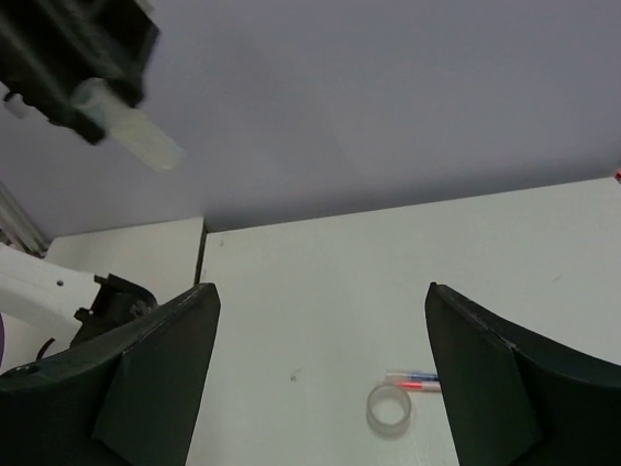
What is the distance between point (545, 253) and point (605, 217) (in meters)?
0.13

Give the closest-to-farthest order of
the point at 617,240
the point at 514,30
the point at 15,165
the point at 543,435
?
the point at 543,435
the point at 514,30
the point at 617,240
the point at 15,165

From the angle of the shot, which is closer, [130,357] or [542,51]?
[130,357]

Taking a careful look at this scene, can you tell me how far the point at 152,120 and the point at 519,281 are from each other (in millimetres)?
568

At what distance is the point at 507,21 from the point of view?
56.1 cm

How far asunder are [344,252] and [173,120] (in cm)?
32.0

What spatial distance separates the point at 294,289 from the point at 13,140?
0.47 meters

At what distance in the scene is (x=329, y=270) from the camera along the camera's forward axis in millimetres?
647

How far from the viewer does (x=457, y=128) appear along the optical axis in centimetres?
66.8

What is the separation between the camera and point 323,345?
1.824 feet

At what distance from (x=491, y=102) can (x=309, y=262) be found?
0.36 meters

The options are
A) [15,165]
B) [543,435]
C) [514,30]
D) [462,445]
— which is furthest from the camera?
[15,165]

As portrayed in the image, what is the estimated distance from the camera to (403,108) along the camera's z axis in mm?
640

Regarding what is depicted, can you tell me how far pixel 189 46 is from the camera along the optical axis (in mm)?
561

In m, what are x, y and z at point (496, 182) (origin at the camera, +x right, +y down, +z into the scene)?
(0.325, -0.087, 0.748)

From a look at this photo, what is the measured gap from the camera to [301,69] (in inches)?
23.25

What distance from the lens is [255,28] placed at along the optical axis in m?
0.55

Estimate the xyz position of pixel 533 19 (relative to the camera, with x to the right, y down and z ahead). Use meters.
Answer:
(0.295, -0.283, 0.561)

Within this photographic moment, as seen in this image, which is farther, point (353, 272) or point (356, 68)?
point (353, 272)

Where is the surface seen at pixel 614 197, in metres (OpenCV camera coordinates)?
(0.491, -0.058, 0.681)

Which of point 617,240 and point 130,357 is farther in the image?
point 617,240

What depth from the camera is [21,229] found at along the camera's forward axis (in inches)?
29.13

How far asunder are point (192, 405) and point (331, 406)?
40.8 centimetres
